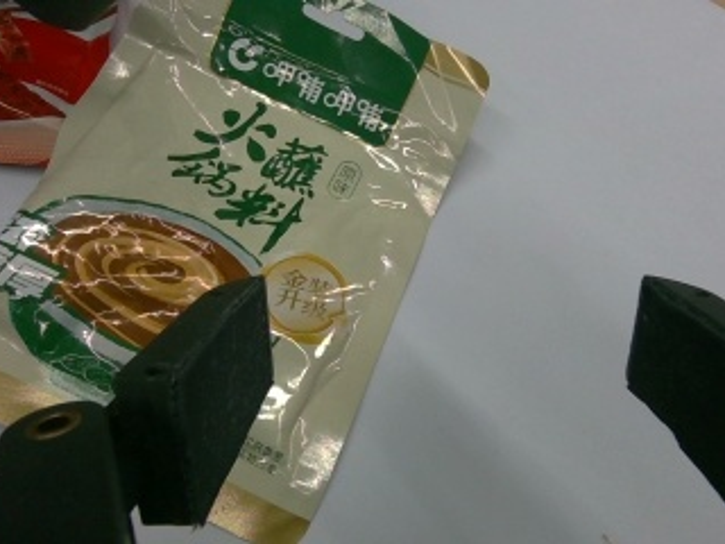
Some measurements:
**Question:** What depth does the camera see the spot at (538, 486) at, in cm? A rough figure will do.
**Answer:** ~13 centimeters

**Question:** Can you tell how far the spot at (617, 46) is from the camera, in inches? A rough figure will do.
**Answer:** ~10 inches

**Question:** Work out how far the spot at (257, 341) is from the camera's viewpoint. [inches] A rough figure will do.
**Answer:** ~4 inches

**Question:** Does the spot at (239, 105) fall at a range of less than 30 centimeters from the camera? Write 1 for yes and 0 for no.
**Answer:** 1

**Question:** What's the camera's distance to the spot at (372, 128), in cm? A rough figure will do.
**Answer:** ~19 centimeters

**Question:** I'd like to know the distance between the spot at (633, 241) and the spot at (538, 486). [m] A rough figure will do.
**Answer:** ~0.11 meters

